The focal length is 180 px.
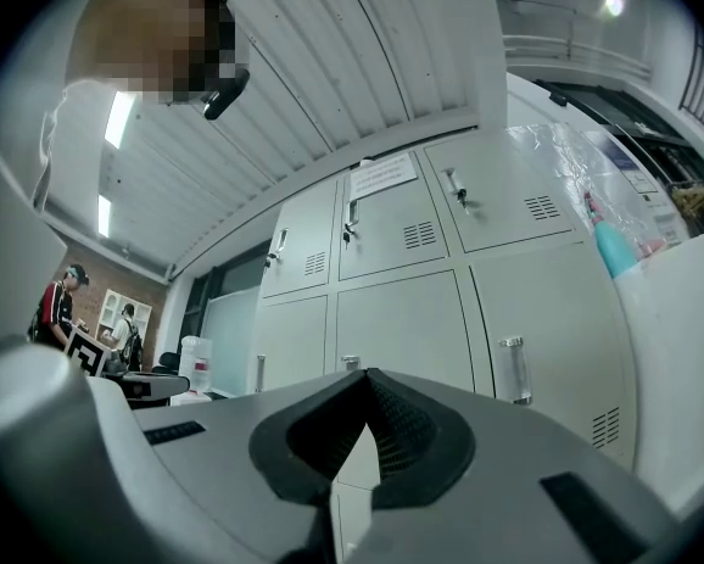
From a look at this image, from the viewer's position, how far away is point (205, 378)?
48.32 inches

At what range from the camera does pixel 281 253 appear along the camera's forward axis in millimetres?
610

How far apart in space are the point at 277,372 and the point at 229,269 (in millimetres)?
2870

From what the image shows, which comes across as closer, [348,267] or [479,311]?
[479,311]

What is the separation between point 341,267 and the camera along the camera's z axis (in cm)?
45.8

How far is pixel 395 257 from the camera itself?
395 mm

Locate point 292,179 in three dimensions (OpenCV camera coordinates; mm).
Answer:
(-591, -999, 1642)

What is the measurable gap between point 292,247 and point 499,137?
0.750m

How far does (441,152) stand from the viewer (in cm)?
44.8

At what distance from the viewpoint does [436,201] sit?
39.6cm

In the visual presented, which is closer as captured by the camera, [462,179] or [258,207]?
[462,179]

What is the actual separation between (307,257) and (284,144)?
4.884ft

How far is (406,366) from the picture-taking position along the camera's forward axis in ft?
0.988

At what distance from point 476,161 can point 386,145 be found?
1.125 meters

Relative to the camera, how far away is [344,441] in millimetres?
75

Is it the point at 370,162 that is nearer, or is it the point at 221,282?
the point at 370,162

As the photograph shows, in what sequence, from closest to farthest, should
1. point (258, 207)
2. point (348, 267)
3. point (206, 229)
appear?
point (348, 267) → point (258, 207) → point (206, 229)

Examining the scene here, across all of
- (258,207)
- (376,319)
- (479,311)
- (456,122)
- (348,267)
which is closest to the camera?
(479,311)

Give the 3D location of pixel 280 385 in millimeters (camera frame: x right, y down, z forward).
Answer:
(-179, 256, 412)

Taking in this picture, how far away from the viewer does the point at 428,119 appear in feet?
3.542

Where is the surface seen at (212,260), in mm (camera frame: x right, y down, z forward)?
(-2238, -341, 2589)

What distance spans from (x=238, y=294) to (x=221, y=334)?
56.5 centimetres

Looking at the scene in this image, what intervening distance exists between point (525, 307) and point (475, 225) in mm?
190
